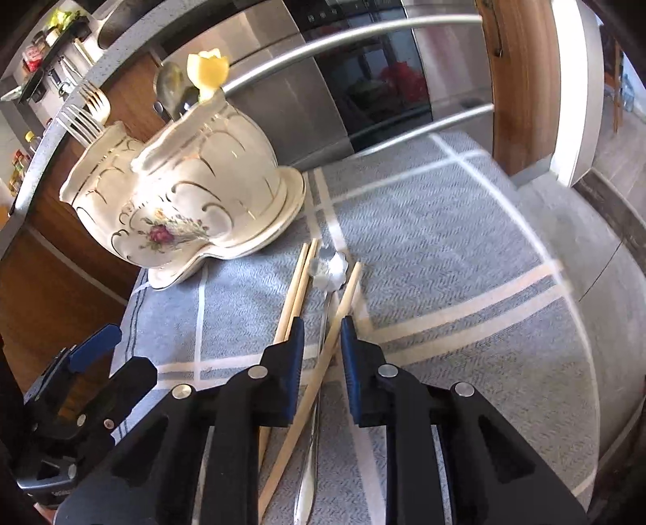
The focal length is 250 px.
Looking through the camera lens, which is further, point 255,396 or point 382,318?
point 382,318

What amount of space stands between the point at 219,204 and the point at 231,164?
2.5 cm

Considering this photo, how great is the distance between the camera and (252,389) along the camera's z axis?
0.230ft

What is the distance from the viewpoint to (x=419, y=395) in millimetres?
66

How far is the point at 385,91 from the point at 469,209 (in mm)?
346

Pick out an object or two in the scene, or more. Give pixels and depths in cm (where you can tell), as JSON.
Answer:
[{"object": "flower-ended silver spoon", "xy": [331, 268], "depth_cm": 15.1}, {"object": "cream floral ceramic utensil holder", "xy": [181, 201], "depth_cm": 13.0}, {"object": "steel oven", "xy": [363, 81], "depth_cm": 33.1}, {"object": "floor", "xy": [606, 282]}]

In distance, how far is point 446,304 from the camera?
11.8 cm

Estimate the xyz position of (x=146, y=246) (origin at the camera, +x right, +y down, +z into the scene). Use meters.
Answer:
(-0.135, -0.015, 0.160)

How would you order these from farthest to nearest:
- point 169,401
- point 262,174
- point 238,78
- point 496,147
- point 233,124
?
point 496,147 > point 238,78 > point 262,174 > point 233,124 > point 169,401

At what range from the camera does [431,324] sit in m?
0.116

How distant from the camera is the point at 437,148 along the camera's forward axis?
18.3cm

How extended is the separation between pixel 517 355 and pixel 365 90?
43.0 cm

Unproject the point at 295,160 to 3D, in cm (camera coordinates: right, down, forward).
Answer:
(-4.3, -18.6, 41.5)

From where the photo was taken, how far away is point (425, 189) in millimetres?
164

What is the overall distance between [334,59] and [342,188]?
27.6 cm

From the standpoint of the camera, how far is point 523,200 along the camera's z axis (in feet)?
0.417

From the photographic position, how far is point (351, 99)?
0.354 m

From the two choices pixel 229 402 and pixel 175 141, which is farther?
pixel 175 141
